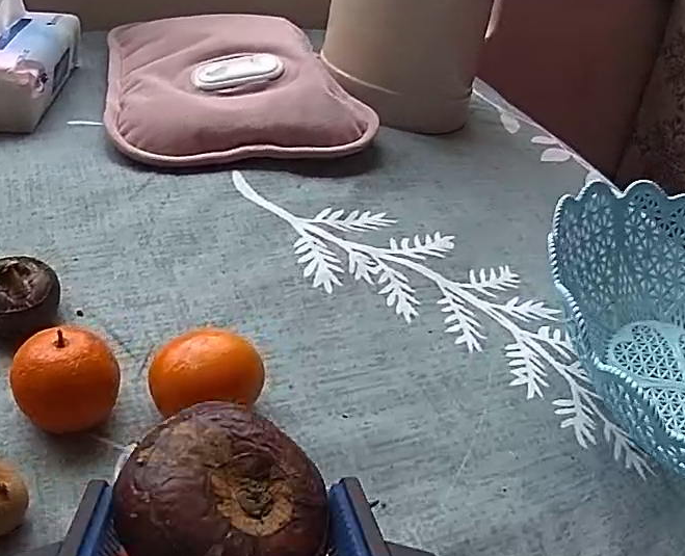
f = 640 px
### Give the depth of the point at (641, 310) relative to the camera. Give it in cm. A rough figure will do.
34cm from the camera.

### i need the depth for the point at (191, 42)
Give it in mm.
The depth is 438mm.

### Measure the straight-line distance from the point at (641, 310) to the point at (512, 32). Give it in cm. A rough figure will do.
About 58cm.

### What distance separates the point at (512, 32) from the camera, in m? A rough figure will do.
The camera is 0.81m from the point at (512, 32).

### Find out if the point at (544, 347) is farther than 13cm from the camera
Yes

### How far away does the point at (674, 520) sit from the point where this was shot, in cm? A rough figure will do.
Its depth is about 23cm.

